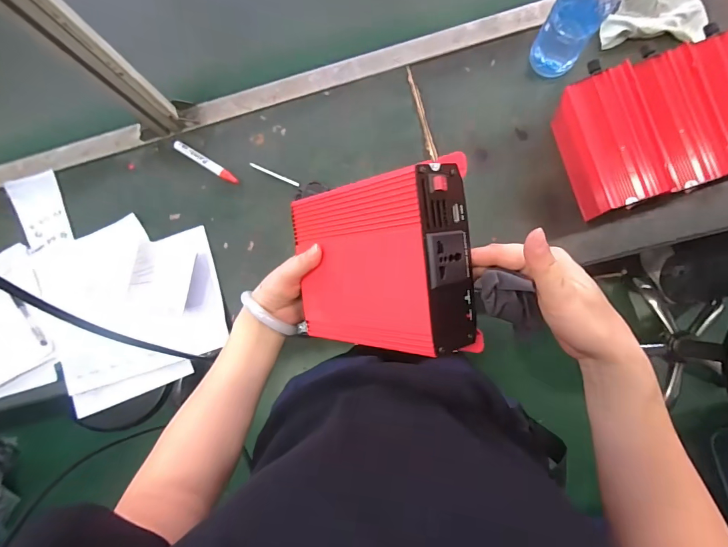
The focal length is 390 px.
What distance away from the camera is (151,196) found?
0.676 metres

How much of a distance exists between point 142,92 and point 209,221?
21.0 centimetres

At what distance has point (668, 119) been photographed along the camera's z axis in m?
0.464

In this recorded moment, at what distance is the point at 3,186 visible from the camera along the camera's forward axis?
672 millimetres

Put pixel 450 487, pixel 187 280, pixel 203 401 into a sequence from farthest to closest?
pixel 187 280 > pixel 203 401 > pixel 450 487

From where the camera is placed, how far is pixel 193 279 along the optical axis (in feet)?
2.074

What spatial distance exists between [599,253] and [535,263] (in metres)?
0.419

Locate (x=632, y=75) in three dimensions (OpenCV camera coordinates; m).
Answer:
(0.323, -0.238, 0.465)

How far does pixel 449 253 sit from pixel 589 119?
33.8cm

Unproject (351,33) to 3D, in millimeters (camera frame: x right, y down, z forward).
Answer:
(-32, -594, 957)

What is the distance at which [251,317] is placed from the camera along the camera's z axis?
41.5cm

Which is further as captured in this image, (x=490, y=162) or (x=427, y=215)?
(x=490, y=162)

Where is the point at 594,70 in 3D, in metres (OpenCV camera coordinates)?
(0.294, -0.259, 0.493)

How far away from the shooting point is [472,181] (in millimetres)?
648

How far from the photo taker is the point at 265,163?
2.157 feet

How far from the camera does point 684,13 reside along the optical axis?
590 mm

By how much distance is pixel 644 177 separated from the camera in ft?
1.518

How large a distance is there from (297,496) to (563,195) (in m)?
0.602

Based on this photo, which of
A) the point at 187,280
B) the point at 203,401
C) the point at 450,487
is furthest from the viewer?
the point at 187,280

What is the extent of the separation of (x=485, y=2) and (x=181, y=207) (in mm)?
900

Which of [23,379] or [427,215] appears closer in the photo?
[427,215]

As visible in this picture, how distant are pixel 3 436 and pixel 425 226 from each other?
5.544 ft

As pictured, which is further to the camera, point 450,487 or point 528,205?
point 528,205
